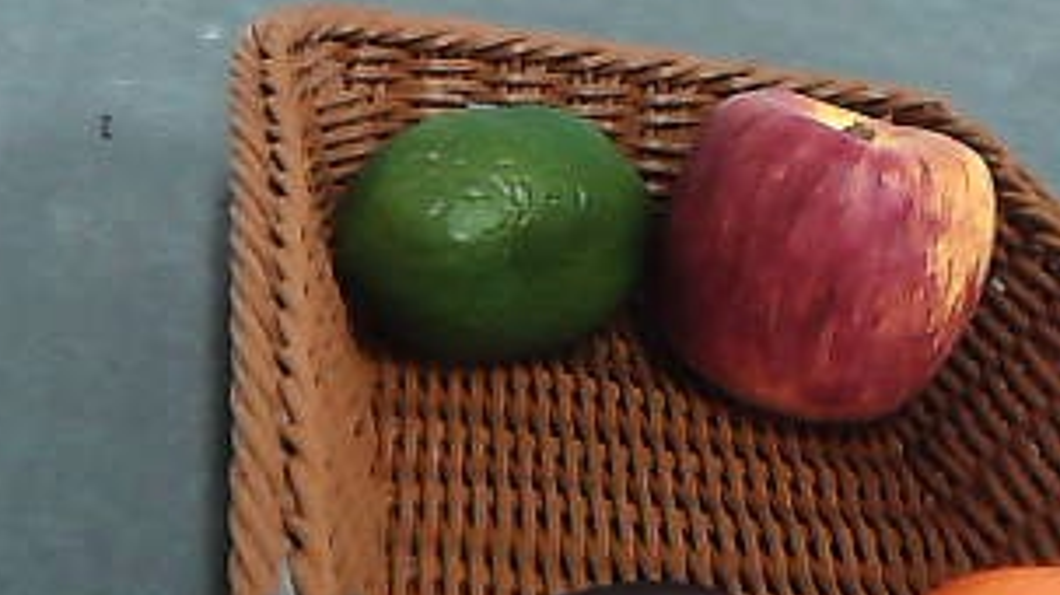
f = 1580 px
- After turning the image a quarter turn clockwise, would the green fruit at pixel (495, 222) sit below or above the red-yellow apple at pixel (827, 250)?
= above
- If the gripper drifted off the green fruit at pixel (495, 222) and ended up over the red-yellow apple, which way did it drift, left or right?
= right
